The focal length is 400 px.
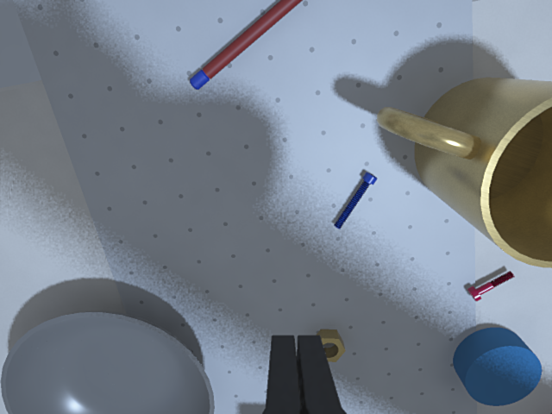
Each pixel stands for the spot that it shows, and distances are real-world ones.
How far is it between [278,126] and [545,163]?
0.151m

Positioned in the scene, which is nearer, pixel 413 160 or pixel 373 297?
pixel 413 160

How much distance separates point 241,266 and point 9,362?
0.154m

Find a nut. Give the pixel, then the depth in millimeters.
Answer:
(337, 346), 268 millimeters

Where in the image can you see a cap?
(497, 366)

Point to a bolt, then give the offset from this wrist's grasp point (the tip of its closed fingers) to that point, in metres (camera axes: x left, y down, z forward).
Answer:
(355, 198), offset (-0.041, -0.056, 0.101)

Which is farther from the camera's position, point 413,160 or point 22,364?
point 22,364

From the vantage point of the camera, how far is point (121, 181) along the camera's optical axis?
0.239 m

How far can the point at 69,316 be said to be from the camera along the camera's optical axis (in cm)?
23.5

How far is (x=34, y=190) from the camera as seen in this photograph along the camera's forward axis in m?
0.242

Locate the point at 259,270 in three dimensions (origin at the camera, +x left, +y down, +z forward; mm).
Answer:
(11, 41, 260)

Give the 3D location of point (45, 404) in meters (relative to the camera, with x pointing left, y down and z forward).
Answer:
(0.160, 0.136, 0.276)

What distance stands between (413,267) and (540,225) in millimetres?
80

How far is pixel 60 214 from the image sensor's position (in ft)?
0.811

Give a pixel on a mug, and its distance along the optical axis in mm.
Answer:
(480, 152), 161 mm

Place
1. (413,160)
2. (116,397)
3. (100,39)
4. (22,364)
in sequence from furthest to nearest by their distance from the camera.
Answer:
(116,397), (22,364), (413,160), (100,39)

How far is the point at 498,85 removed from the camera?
0.187m

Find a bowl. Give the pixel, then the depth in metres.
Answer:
(103, 369), 0.282 metres

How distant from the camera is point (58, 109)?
0.738 feet

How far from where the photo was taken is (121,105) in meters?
0.224

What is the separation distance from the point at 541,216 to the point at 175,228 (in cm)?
20.4

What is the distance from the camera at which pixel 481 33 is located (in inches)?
8.38

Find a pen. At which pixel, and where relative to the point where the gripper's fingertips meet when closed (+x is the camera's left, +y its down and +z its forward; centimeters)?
(242, 42), offset (2.4, -13.6, 7.0)
